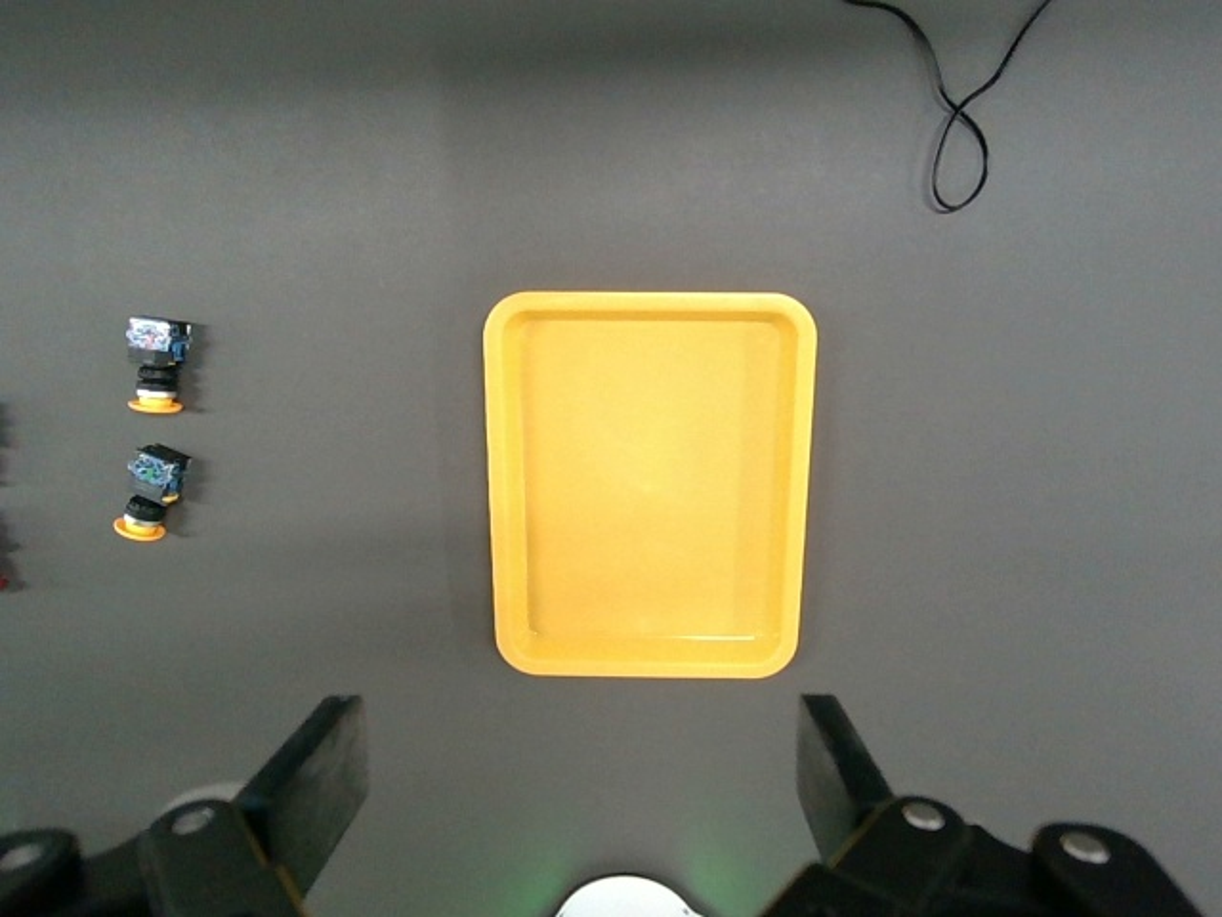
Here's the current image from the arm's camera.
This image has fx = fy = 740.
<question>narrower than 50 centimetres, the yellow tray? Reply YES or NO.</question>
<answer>YES</answer>
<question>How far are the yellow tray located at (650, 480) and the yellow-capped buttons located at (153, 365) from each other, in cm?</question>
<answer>Approximately 42.8 centimetres</answer>
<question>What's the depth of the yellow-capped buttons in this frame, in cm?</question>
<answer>Approximately 61.2 centimetres</answer>
